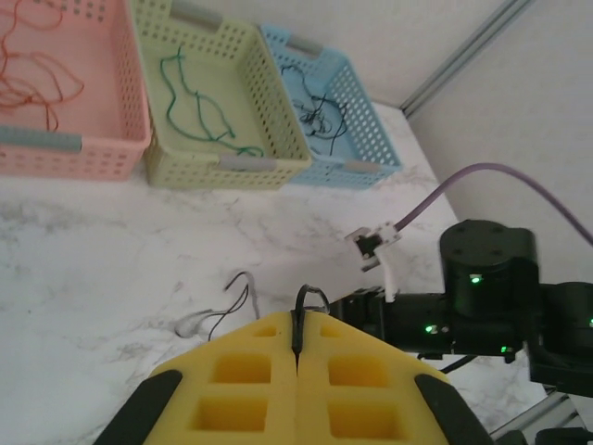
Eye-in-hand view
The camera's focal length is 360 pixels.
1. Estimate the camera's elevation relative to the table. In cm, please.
38.8 cm
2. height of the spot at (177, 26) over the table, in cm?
4.8 cm
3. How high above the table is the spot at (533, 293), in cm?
26.5 cm
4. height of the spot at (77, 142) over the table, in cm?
8.2 cm
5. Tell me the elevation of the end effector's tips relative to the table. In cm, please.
30.6 cm
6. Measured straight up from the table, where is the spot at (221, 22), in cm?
7.4 cm
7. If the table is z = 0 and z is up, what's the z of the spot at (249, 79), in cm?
2.8 cm
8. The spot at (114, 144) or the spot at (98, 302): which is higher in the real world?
The spot at (114, 144)
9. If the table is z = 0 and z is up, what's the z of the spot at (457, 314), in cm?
20.6 cm
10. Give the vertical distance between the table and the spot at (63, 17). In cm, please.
1.7 cm
